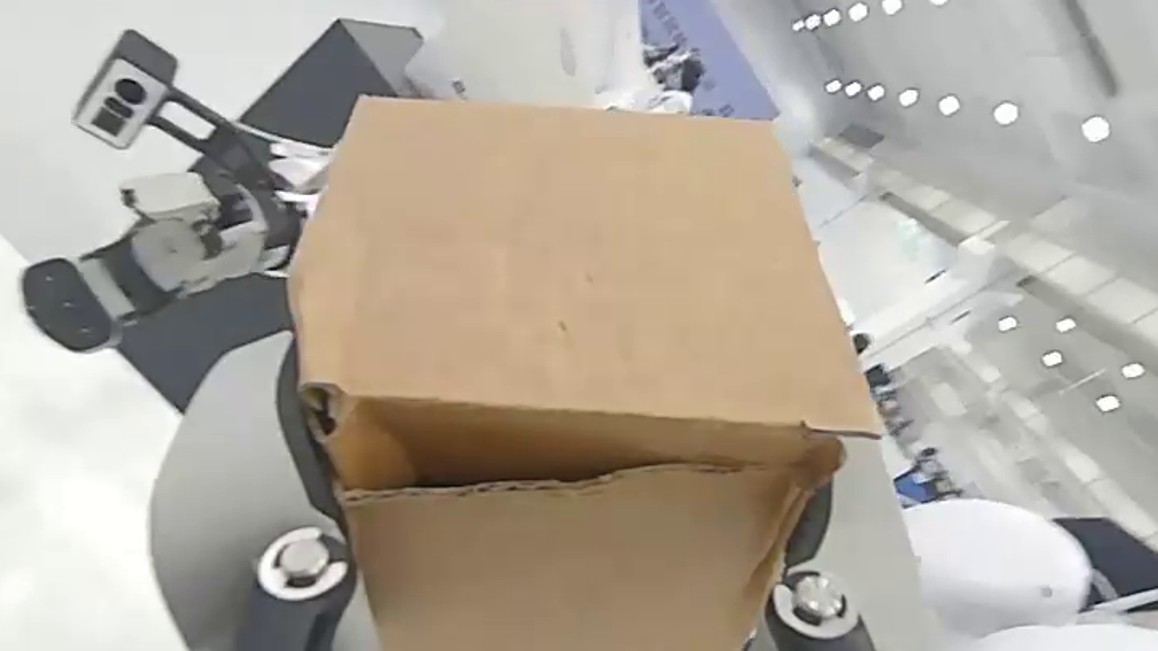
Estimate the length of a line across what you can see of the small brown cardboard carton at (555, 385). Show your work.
Real span ≈ 7.3 cm
Edges: (303, 385), (864, 385)
Apparent span = 864 - 303 = 561 px
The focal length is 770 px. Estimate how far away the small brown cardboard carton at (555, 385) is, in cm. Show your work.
Distance = focal length · real span / apparent span = 770 · 7.3 / 561 = 10.0 cm
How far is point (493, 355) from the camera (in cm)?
10.0
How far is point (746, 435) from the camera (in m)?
0.098
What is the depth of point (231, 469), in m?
0.095
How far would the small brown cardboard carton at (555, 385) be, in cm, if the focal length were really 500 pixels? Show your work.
Distance = focal length · real span / apparent span = 500 · 7.3 / 561 = 6.5 cm
